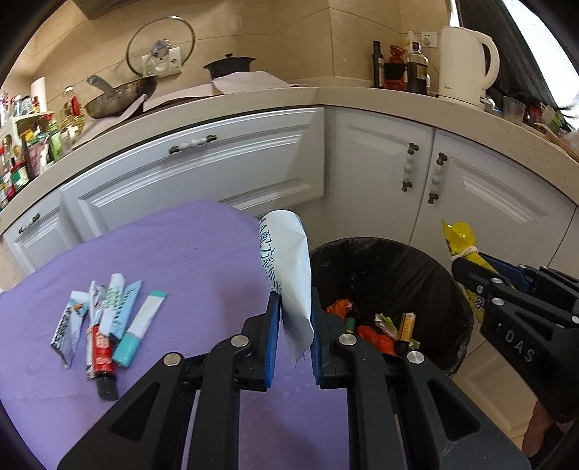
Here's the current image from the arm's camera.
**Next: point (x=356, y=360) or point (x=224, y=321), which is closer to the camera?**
Point (x=356, y=360)

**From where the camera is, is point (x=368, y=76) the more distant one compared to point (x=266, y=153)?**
Yes

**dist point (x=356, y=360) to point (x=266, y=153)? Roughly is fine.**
59 cm

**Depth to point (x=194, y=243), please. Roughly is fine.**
26 cm

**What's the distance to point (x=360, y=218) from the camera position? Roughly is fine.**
68 cm

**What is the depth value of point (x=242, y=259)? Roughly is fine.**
23 cm

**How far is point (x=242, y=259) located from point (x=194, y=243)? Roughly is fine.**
8 cm

